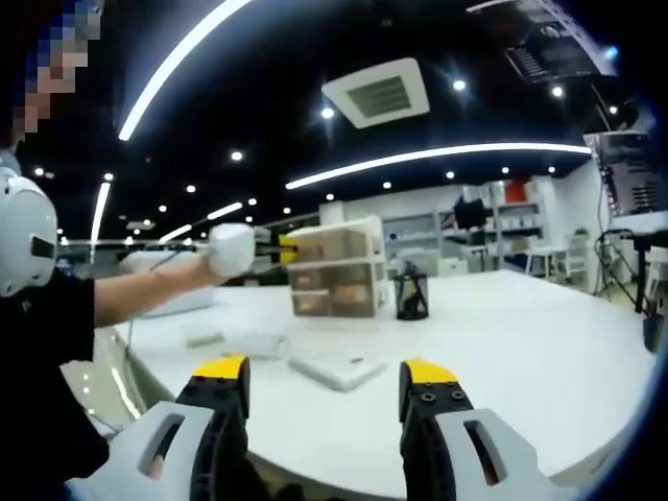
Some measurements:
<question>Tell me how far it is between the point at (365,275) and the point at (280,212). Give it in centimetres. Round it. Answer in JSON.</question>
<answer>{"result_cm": 566}</answer>
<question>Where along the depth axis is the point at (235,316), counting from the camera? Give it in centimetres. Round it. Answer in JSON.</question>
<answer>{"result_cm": 65}</answer>
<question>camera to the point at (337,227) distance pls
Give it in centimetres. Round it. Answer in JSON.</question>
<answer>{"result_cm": 51}</answer>
